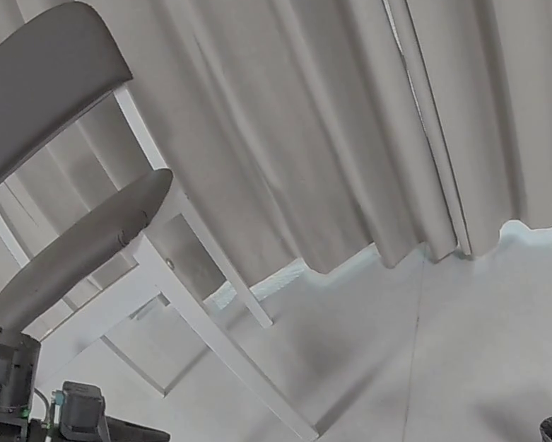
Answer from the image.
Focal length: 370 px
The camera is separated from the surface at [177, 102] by 36 inches.
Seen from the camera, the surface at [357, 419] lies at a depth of 21 inches.
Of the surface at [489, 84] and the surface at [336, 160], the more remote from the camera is the surface at [336, 160].
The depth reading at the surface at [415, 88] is 24 inches.
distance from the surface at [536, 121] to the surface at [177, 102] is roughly 30 inches
